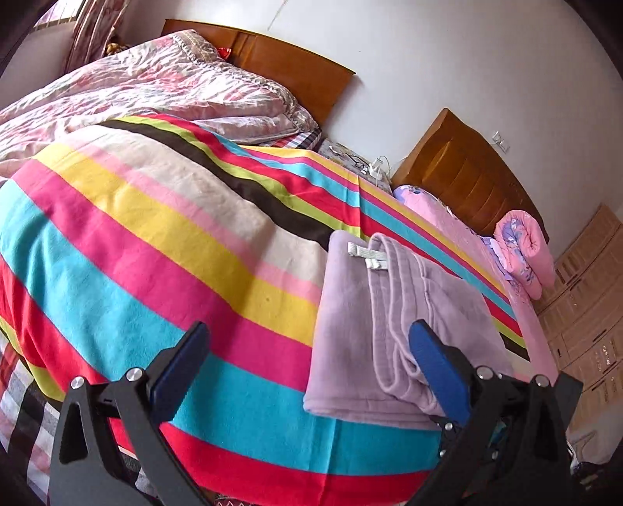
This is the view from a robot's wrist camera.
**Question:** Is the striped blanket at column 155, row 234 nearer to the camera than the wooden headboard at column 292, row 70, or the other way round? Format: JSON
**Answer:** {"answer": "striped blanket"}

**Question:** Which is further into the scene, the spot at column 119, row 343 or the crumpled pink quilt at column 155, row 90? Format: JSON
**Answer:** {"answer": "crumpled pink quilt at column 155, row 90"}

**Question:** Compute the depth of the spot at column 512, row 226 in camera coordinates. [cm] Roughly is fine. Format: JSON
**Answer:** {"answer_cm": 131}

